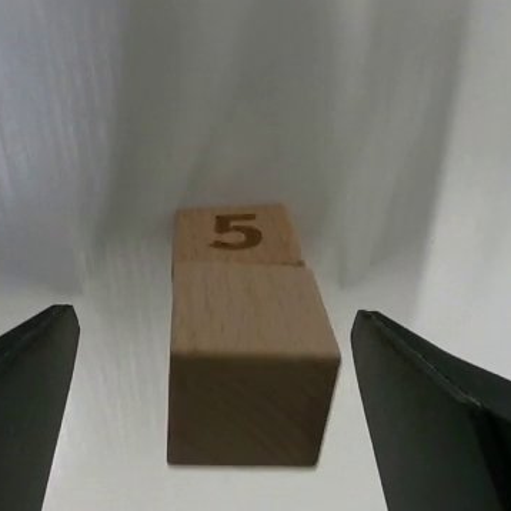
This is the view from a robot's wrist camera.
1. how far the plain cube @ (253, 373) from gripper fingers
~5.0 centimeters
